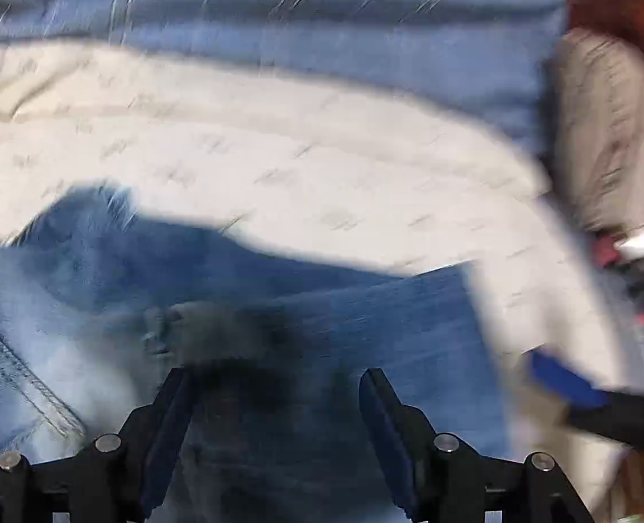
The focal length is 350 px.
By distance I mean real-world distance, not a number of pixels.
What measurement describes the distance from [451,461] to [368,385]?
0.040m

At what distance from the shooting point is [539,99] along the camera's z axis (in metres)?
0.447

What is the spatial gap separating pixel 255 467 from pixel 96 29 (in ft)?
1.193

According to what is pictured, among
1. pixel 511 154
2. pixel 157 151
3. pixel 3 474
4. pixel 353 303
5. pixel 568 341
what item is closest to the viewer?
pixel 3 474

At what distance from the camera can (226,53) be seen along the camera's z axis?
28.8 centimetres

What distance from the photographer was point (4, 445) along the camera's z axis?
71 mm

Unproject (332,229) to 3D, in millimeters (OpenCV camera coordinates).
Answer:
(7, -20, 216)

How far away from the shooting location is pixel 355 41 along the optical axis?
328mm

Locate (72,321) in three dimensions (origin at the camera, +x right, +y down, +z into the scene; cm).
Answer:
(-9.1, 2.1, 10.3)

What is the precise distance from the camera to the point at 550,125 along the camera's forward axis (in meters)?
0.490

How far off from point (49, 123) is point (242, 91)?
166 mm

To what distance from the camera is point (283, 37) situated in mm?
301

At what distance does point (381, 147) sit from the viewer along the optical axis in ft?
0.991

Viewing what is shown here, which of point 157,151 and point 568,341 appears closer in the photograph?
point 157,151

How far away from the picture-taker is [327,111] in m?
0.302

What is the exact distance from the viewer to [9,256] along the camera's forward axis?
9.5 centimetres

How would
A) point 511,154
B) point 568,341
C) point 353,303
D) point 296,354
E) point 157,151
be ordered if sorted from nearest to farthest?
1. point 296,354
2. point 353,303
3. point 157,151
4. point 568,341
5. point 511,154

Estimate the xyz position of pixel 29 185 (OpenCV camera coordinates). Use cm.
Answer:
(-17.5, -5.1, 15.4)

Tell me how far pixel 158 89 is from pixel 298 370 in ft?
0.822

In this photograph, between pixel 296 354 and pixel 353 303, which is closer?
pixel 296 354

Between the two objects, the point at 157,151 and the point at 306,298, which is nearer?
the point at 306,298

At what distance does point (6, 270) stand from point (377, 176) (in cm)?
25.3

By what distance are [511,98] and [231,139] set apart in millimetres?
428
